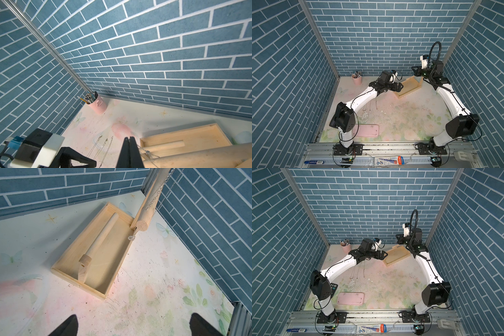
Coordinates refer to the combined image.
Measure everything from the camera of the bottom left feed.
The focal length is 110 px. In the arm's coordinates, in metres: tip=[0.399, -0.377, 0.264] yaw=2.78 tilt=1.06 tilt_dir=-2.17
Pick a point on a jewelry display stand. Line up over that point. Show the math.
Jewelry display stand: at (78, 284)
Where the gripper would land: (95, 321)
Error right in the picture ~ -0.056 m
Error up in the picture ~ 0.074 m
Picture right, in the arm's axes = (cos(yaw), sin(yaw)) = (cos(2.78), sin(2.78)) = (-0.935, 0.354)
Picture up, in the arm's axes = (-sin(yaw), cos(yaw)) = (-0.354, -0.935)
Move = error right * picture right + error up * picture up = -0.056 * (-0.935, 0.354) + 0.074 * (-0.354, -0.935) = (0.026, -0.089) m
Target = tip + move = (0.399, -0.377) + (0.026, -0.089) = (0.425, -0.466) m
Distance to move = sqrt(0.026**2 + (-0.089)**2) = 0.093 m
Lined up already (within 0.02 m)? 0.093 >= 0.02, so no
